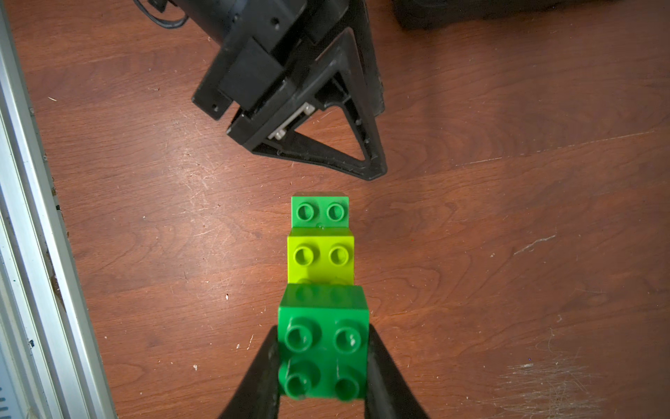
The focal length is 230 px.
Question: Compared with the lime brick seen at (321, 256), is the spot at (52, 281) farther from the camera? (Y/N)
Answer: Y

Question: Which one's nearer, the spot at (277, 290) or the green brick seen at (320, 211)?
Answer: The green brick seen at (320, 211)

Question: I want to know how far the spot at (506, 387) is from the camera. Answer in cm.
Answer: Approx. 30.2 centimeters

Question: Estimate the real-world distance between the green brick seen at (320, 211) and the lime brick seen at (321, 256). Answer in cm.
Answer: Approx. 2.0 centimeters

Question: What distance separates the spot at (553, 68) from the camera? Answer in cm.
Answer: Approx. 25.6 centimeters

